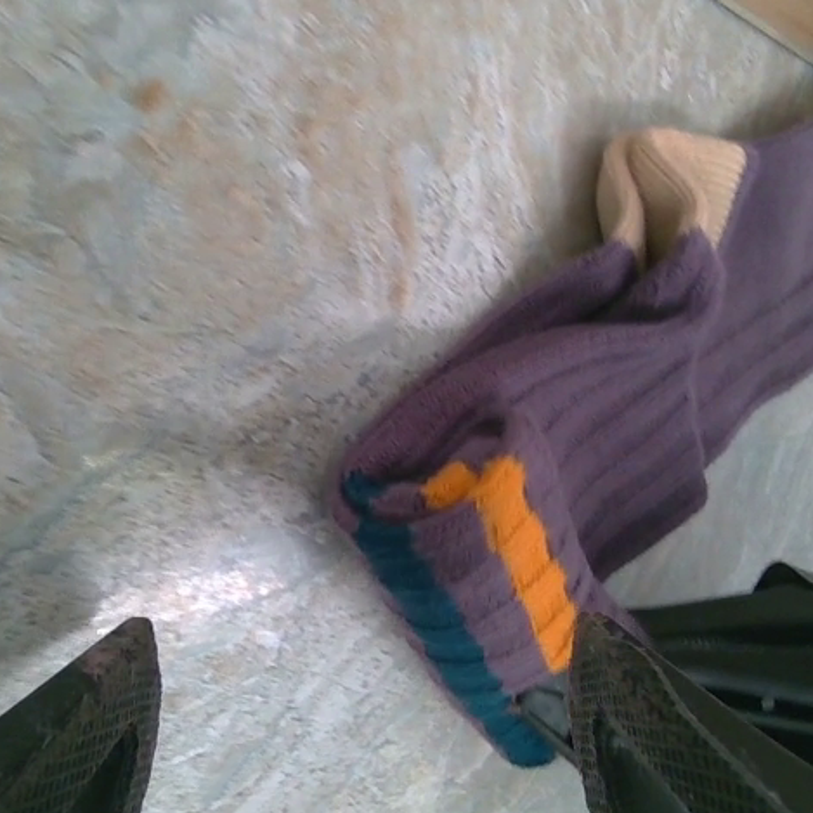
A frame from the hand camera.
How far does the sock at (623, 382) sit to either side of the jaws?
58 millimetres to the right.
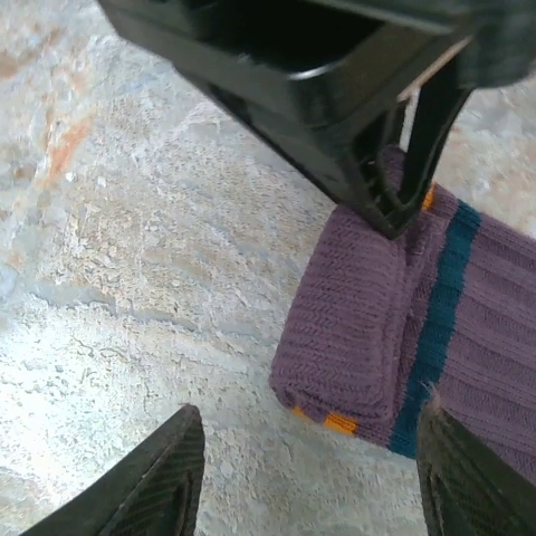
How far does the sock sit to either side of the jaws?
78 millimetres to the right.
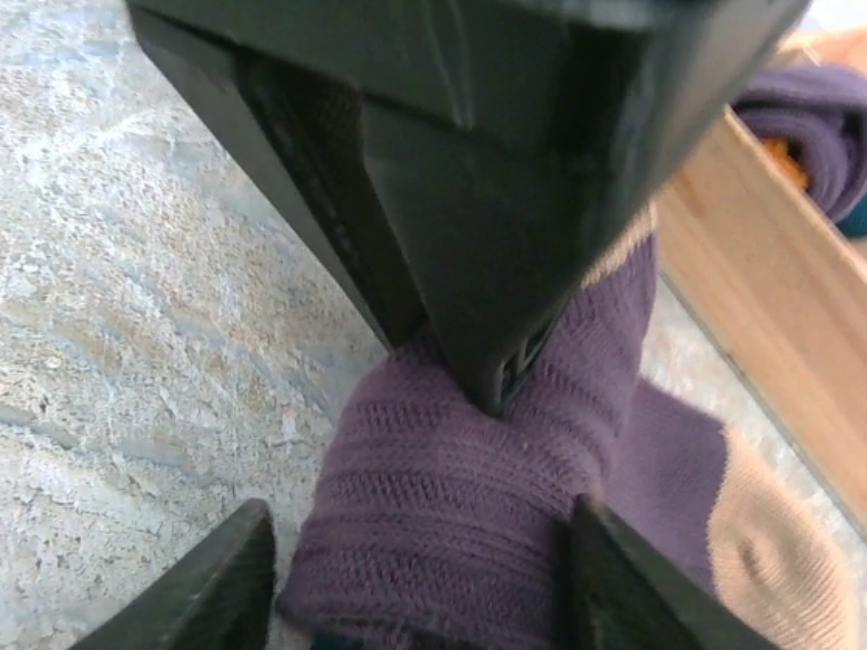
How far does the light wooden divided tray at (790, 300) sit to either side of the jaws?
114 millimetres to the right.
